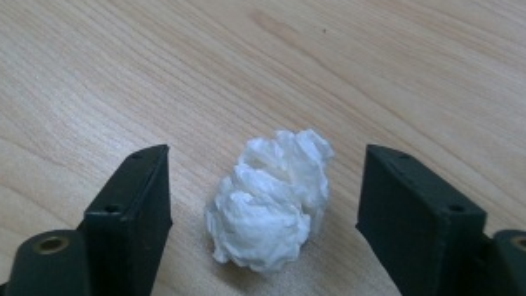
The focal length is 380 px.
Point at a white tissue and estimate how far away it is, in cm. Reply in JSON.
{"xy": [263, 213], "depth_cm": 9.0}
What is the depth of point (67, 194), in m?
0.120
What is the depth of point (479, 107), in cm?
13.9
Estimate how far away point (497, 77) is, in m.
0.145
